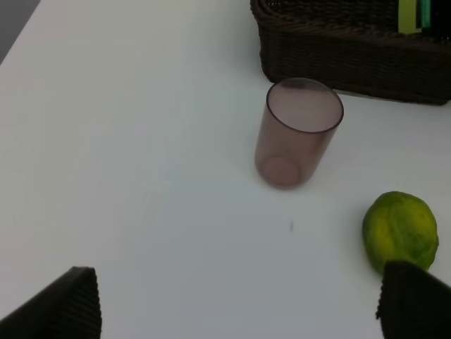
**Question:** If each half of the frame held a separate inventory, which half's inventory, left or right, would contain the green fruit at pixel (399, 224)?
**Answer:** Right

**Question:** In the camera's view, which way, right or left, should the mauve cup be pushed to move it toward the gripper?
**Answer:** Left

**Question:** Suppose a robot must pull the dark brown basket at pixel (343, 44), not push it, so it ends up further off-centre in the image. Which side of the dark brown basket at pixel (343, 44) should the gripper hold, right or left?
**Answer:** Right

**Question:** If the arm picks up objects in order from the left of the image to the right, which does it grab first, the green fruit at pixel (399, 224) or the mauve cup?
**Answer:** The mauve cup

